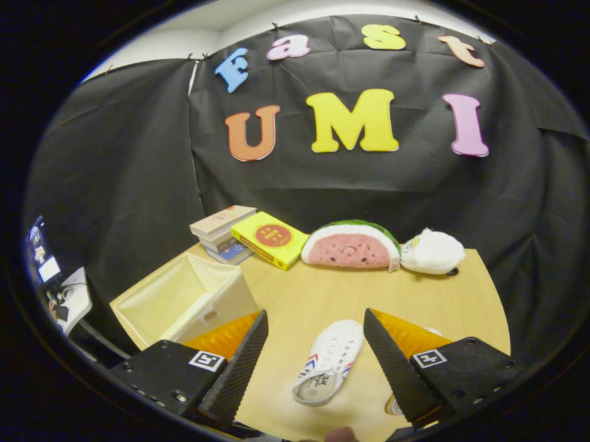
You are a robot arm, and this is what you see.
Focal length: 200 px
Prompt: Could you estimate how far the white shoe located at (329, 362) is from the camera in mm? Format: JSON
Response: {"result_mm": 240}

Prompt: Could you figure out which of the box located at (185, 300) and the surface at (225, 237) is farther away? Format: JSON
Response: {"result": "surface at (225, 237)"}

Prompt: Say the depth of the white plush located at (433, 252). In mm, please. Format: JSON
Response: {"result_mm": 426}

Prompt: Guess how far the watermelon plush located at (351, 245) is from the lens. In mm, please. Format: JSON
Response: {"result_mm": 542}

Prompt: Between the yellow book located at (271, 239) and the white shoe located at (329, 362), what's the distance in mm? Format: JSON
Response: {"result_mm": 495}

